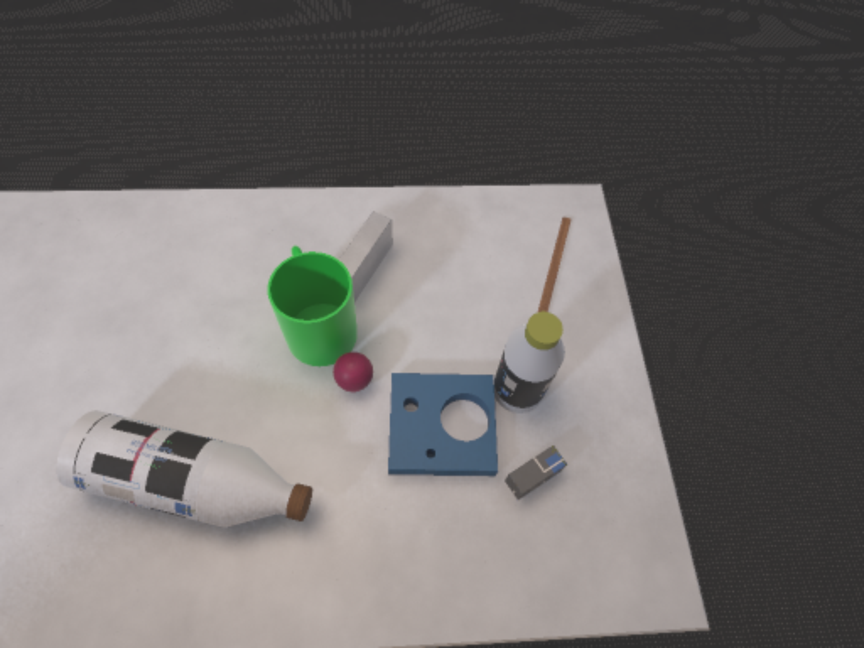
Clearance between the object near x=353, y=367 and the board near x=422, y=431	0.018 m
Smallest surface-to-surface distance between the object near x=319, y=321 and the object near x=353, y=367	0.006 m
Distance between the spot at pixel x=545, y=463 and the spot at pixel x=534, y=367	0.100 m
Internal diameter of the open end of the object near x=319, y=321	0.072 m
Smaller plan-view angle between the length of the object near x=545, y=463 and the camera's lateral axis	32 degrees
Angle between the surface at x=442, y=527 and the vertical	90 degrees
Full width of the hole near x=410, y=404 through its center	0.015 m
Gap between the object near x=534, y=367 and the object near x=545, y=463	0.044 m
